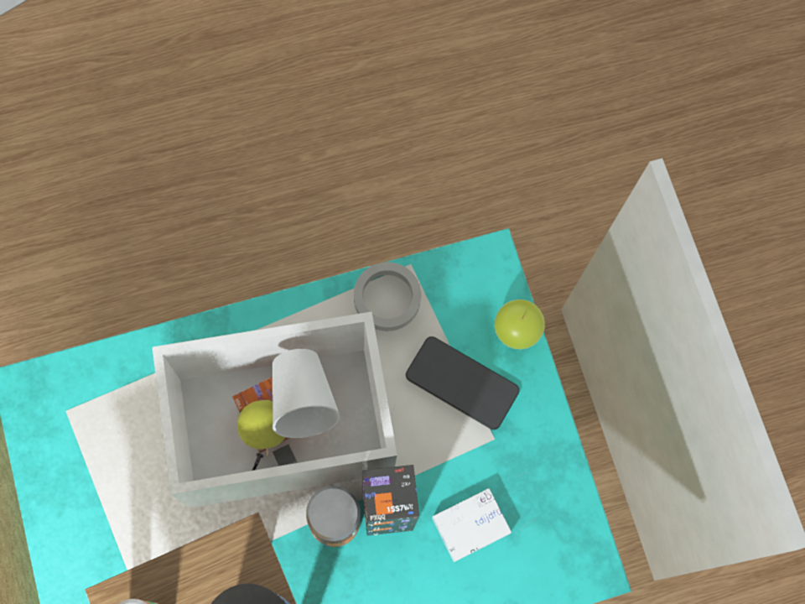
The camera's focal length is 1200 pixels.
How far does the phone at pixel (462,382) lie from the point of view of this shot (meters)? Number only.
1.78

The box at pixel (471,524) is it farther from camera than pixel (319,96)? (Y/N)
N.

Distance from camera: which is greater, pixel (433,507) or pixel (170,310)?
pixel (170,310)

